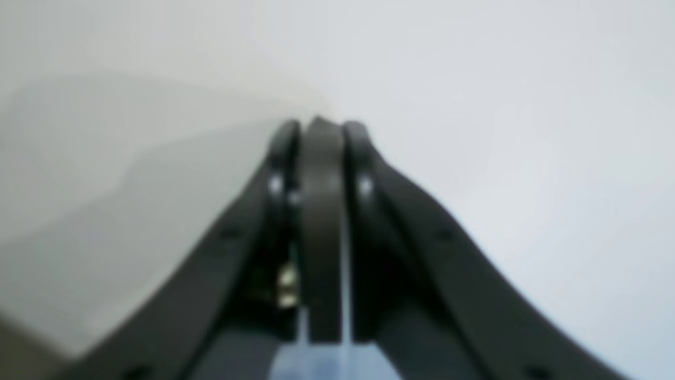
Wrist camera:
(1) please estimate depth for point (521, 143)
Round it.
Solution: 14 cm
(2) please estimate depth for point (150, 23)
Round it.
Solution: 12 cm
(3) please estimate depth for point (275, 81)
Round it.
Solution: 12 cm
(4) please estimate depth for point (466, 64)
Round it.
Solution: 13 cm
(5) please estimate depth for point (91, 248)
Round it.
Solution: 13 cm
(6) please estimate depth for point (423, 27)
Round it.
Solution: 13 cm
